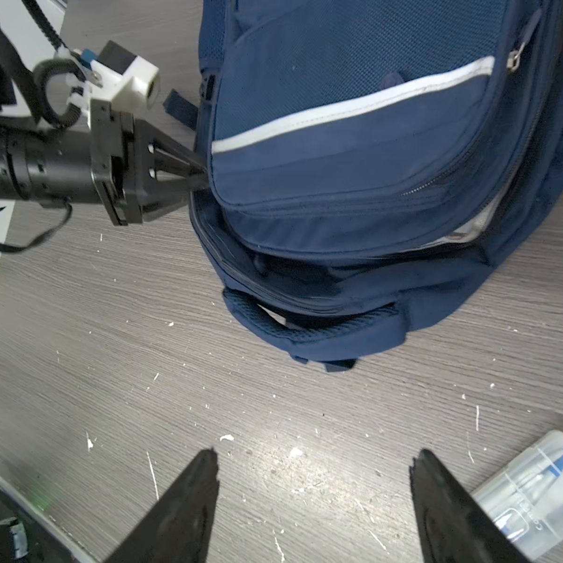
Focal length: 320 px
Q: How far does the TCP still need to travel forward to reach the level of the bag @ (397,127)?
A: about 11.6 centimetres
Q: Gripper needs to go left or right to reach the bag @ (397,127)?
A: right
